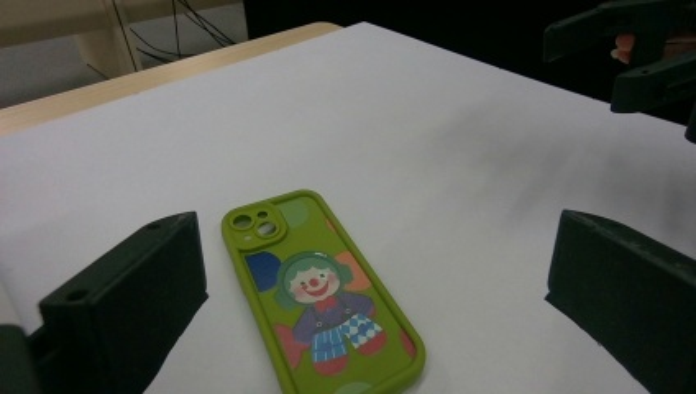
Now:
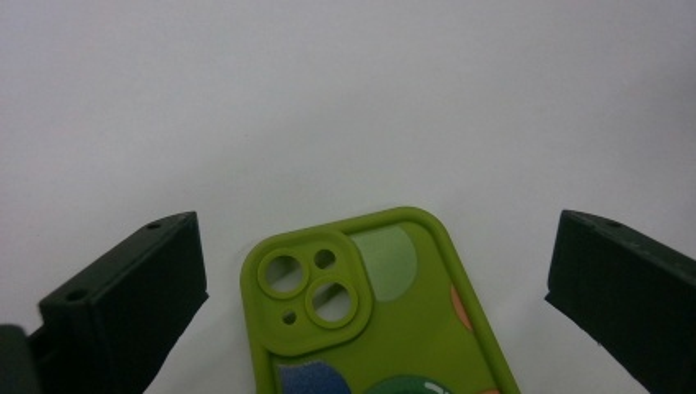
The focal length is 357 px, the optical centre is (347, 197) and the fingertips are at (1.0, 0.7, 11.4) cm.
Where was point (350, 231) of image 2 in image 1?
[275, 203]
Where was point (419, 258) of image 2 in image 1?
[309, 210]
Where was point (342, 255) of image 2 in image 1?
[271, 212]
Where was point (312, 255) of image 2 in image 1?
[256, 213]
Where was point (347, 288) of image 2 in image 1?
[274, 223]
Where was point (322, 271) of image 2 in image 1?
[261, 219]
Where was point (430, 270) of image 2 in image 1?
[314, 214]
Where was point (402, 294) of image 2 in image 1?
[302, 223]
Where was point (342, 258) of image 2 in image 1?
[271, 214]
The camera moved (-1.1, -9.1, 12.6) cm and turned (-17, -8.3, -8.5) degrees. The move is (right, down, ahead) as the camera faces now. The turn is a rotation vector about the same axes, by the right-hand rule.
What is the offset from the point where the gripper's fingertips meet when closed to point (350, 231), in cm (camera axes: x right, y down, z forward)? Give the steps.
Same point in image 1: (275, 203)
Lens distortion: small
Corrected for the turn = (275, 203) rotated by (17, 8.3, 8.5) degrees = (334, 88)
Shift in y = 88 - 231 = -143 px
Pixels from centre = 88 - 197 = -109 px
Depth = (focal length × move down - pixels from centre × move ahead) / shift = (357 × (-9.1) - (-109) × 12.6) / (-143) = (-3248.7 - (-1373.4)) / (-143) = -1875.3 / (-143) = 13.1 cm
Right of the camera = (x - centre x) × depth / focal length = (350 - 347) × 13.1 / 357 = 0.1 cm
Down from the camera = (y - centre y) × depth / focal length = (231 - 197) × 13.1 / 357 = 1.2 cm
From the fingertips = (right, down, depth) - fingertips = (0.1, 1.2, 13.1) - (1.0, 0.7, 11.4) = (-0.9, 0.5, 1.7) cm
Between the fingers? no
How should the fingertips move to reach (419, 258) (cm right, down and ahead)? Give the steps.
Same point in image 1: (309, 210)
Lens distortion: small
Corrected for the turn = (309, 210) rotated by (17, 8.3, 8.5) degrees = (367, 100)
Shift in y = 100 - 258 = -158 px
Pixels from centre = 100 - 197 = -97 px
Depth = (focal length × move down - pixels from centre × move ahead) / shift = (357 × (-9.1) - (-97) × 12.6) / (-158) = (-3248.7 - (-1222.2)) / (-158) = -2026.5 / (-158) = 12.8 cm
Right of the camera = (x - centre x) × depth / focal length = (419 - 347) × 12.8 / 357 = 2.6 cm
Down from the camera = (y - centre y) × depth / focal length = (258 - 197) × 12.8 / 357 = 2.2 cm
From the fingertips = (right, down, depth) - fingertips = (2.6, 2.2, 12.8) - (1.0, 0.7, 11.4) = (1.6, 1.5, 1.4) cm
Between the fingers? no
